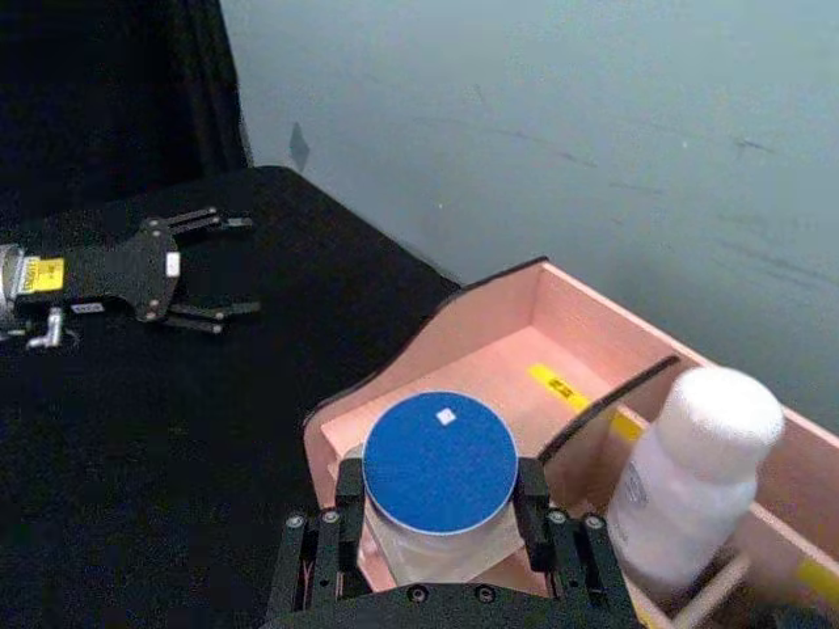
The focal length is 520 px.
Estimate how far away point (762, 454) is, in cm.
17.1
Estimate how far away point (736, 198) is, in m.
0.308
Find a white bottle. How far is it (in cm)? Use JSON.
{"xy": [686, 490], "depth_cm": 18.6}
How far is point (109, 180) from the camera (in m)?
0.842
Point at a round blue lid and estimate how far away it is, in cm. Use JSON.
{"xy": [441, 461], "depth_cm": 15.3}
